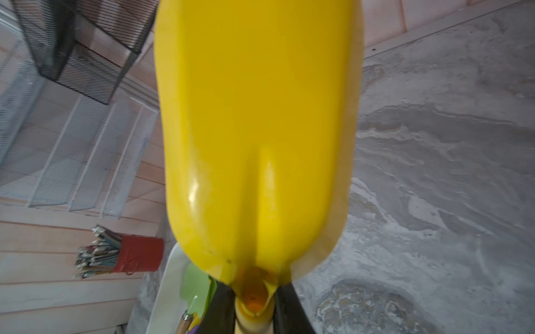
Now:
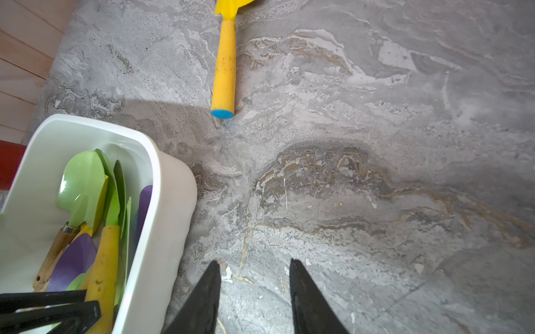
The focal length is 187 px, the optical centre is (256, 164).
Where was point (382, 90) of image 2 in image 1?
[417, 242]
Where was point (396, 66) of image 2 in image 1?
[426, 221]
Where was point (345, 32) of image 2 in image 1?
[375, 183]
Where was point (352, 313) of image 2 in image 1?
out of view
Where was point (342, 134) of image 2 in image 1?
[386, 278]
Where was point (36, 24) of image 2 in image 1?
hidden
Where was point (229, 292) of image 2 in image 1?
out of view
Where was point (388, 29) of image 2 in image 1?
[412, 185]
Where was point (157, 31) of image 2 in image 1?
hidden
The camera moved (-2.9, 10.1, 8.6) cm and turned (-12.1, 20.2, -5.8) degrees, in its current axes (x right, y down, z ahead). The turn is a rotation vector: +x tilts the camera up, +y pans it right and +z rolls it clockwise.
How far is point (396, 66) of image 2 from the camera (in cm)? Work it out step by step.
In image 1: (426, 221)
Lens distortion: small, but non-square pixels can throw off triangulation
Depth ≈ 16.2 cm
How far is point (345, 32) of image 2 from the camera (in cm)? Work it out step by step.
In image 1: (375, 183)
Lens distortion: small, but non-square pixels can throw off triangulation
Depth ≈ 18.5 cm
